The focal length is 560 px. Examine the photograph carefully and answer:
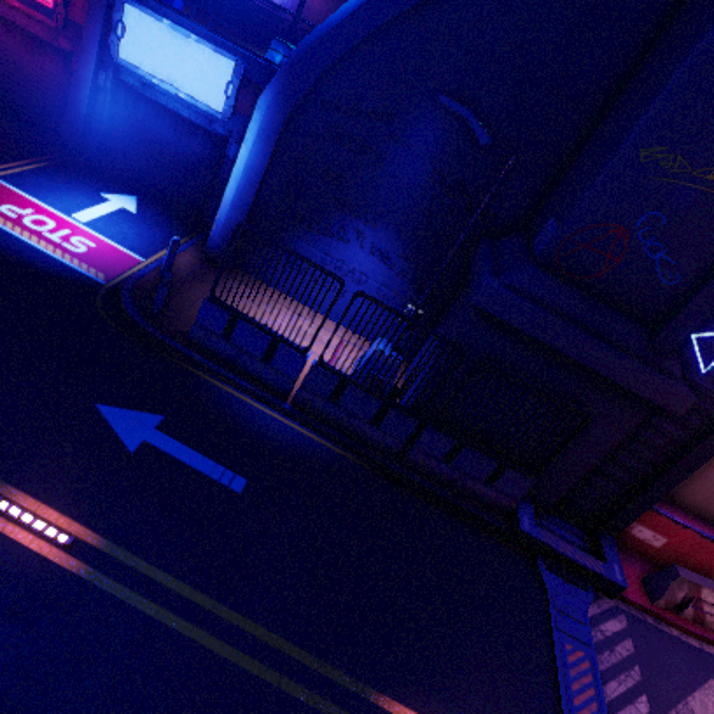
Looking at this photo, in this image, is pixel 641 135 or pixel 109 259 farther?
pixel 109 259

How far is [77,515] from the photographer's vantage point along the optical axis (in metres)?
7.49

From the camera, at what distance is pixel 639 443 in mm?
12209

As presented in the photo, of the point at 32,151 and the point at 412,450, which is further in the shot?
the point at 32,151

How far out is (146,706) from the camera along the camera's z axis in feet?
19.9

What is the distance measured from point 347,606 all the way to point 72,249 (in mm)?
10021

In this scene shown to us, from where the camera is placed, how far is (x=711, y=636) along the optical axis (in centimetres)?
1244

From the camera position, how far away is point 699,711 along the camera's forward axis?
10624mm

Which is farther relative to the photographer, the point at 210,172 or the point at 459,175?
the point at 210,172

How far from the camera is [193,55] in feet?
47.6

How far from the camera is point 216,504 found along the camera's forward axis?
8861 mm

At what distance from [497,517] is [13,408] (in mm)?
9511

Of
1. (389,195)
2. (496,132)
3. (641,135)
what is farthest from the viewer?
(389,195)

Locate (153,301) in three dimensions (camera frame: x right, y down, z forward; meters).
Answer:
(-4.42, -1.16, 11.66)

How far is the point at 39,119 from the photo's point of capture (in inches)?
672

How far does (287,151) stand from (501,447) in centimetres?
856

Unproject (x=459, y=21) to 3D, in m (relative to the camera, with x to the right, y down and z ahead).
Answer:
(2.00, -6.83, 12.14)

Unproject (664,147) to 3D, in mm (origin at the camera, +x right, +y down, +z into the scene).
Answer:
(4897, -3361, 9913)

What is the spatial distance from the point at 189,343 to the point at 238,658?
6539 millimetres

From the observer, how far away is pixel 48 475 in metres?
7.74

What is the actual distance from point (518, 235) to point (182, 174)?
10225 mm

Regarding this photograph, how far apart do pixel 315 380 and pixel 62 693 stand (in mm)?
7016

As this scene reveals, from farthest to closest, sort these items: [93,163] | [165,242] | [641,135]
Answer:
[93,163] > [165,242] > [641,135]
